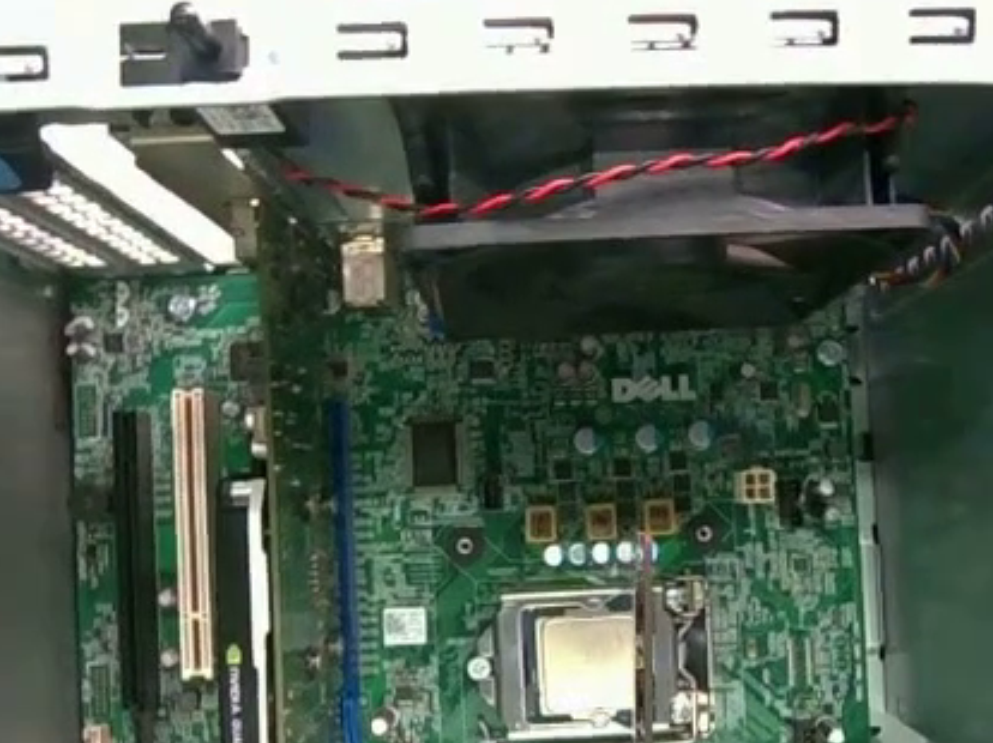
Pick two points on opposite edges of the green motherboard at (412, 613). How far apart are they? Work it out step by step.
Actual size: about 24.2 cm
Edges: (80, 613), (859, 613)
Size in pixels = 859 - 80 = 779 px
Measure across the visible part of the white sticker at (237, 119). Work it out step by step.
Actual size: about 1.3 cm
Edges: (202, 119), (279, 119)
Size in pixels = 279 - 202 = 77 px
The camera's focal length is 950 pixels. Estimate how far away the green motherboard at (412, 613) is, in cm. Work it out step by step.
Distance from the camera = focal length * actual size / size in pixels = 950 * 24.2 / 779 = 29.5 cm
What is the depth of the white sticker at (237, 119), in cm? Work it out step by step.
Distance from the camera = focal length * actual size / size in pixels = 950 * 1.3 / 77 = 16.0 cm
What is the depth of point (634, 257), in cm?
18.2
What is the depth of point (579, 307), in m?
0.227
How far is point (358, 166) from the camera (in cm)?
17.0
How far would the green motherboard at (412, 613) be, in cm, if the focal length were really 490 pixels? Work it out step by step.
Distance from the camera = focal length * actual size / size in pixels = 490 * 24.2 / 779 = 15.2 cm
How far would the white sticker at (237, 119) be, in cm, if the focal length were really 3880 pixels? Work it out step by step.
Distance from the camera = focal length * actual size / size in pixels = 3880 * 1.3 / 77 = 65.5 cm
